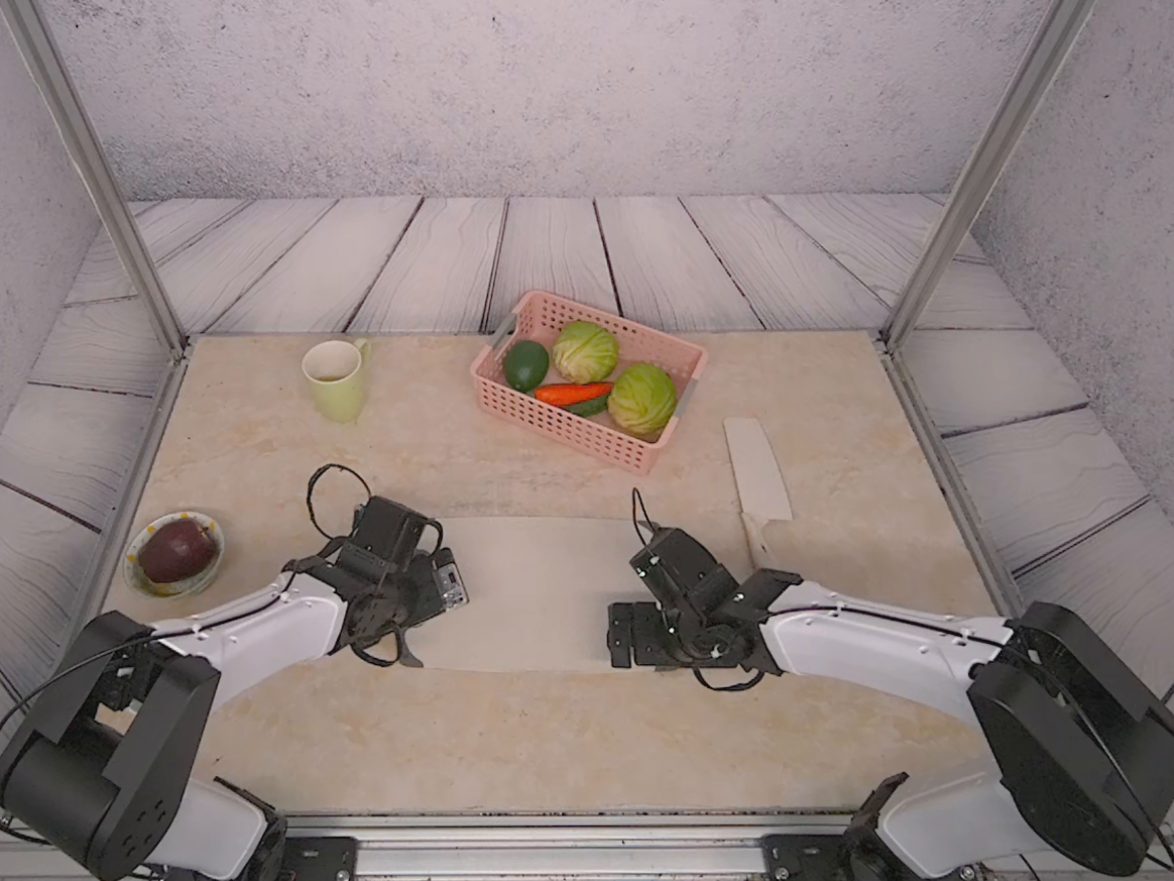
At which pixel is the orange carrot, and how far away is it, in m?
(556, 396), 1.116 m
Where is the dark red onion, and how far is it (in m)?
(153, 552), 0.918 m
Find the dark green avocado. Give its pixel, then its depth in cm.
(524, 366), 114.9 cm
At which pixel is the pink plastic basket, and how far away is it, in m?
(535, 317), 1.216 m
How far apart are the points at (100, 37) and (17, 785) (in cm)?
82.2
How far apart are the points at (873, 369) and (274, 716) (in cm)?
99.2
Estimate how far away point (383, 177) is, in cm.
105.7
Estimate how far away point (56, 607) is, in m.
0.948
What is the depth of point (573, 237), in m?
1.130
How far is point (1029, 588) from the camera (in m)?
0.973
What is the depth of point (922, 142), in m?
1.016
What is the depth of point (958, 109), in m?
0.983
